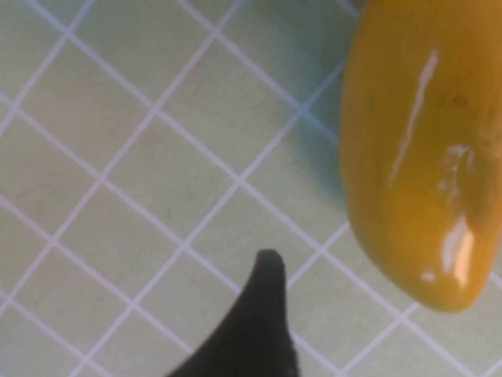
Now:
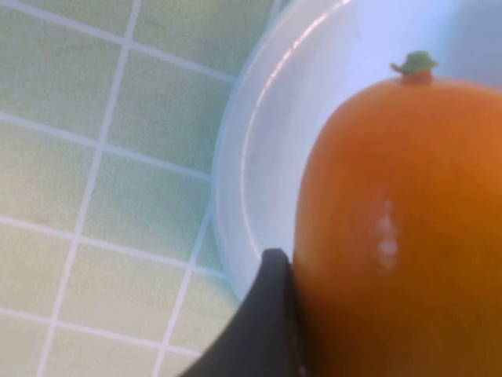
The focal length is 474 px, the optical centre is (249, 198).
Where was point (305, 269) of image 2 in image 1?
moved
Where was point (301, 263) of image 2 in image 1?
moved
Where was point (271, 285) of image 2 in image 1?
on the gripper
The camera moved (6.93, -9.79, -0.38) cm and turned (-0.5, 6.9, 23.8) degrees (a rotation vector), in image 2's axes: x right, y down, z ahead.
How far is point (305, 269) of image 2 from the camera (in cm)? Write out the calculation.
Same point in image 1: it moved, so can't triangulate
Estimated depth ≈ 9.9 cm
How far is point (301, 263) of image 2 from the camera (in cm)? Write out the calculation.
Same point in image 1: it moved, so can't triangulate
Estimated depth ≈ 10.1 cm
